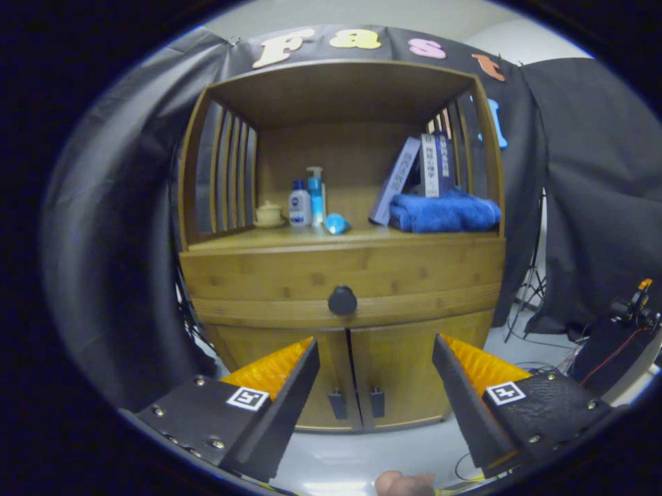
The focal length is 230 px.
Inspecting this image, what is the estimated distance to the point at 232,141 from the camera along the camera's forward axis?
49.9 centimetres

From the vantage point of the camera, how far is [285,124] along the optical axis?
1.951ft

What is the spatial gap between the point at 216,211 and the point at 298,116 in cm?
38.1

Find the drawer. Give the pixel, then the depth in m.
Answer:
[261,282], 0.318 m

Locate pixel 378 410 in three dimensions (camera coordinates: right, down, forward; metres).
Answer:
(0.081, 0.412, 0.365)

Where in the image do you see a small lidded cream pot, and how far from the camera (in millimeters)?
(269,214), 578 millimeters

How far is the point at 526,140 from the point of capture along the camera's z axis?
581mm

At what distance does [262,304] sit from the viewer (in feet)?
1.069

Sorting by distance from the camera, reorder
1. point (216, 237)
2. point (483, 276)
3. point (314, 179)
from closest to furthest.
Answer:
point (483, 276), point (216, 237), point (314, 179)

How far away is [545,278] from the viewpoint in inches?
30.10

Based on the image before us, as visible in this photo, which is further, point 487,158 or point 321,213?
point 321,213

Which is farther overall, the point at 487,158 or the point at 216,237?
the point at 216,237

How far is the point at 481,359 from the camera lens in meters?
0.086

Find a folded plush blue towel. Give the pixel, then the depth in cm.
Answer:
[443,211], 30.1 cm

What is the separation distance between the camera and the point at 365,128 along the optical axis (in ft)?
1.980

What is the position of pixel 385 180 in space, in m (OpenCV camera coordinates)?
(0.135, -0.202, 0.551)

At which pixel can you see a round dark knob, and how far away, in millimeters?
(342, 300), 300 millimeters

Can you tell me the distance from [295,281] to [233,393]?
246mm

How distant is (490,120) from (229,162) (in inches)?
23.56

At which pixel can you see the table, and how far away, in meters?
(343, 238), 0.321 meters

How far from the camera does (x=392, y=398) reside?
37.4 centimetres

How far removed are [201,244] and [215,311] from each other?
13.5cm
